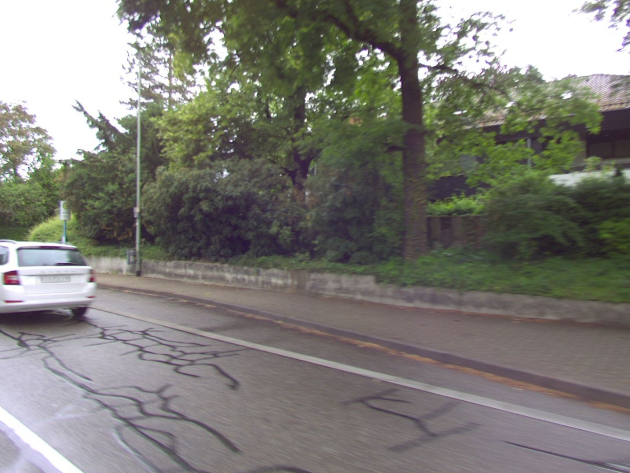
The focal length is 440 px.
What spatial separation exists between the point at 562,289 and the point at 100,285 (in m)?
7.77

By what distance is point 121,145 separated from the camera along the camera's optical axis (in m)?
18.2

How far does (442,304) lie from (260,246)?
6.16 metres

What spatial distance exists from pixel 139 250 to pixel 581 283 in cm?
1480

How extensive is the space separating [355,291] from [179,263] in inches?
307

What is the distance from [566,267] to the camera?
8644 mm

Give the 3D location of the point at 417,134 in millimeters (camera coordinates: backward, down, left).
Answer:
(-10499, -2361, -2437)

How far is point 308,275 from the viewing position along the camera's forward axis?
11238 mm

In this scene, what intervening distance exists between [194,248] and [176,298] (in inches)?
130

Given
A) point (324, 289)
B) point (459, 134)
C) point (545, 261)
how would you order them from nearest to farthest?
point (545, 261)
point (324, 289)
point (459, 134)

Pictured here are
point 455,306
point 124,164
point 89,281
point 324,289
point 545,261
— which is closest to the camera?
point 89,281

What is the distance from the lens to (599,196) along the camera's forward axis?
923cm

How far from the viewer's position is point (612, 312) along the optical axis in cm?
728

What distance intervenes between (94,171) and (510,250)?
16.1 m

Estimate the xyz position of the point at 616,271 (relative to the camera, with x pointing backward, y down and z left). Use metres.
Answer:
(-8.06, 0.61, -5.41)

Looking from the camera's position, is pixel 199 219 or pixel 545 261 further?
pixel 199 219

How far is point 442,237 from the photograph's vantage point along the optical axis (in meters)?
12.5

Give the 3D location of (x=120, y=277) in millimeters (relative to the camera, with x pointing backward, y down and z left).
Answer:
(-7355, 662, 3297)

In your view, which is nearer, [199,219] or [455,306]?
[455,306]

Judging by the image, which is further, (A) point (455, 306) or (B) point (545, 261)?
(B) point (545, 261)

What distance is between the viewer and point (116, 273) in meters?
7.20

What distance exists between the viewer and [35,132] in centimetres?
3684

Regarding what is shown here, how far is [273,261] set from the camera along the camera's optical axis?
12802 millimetres
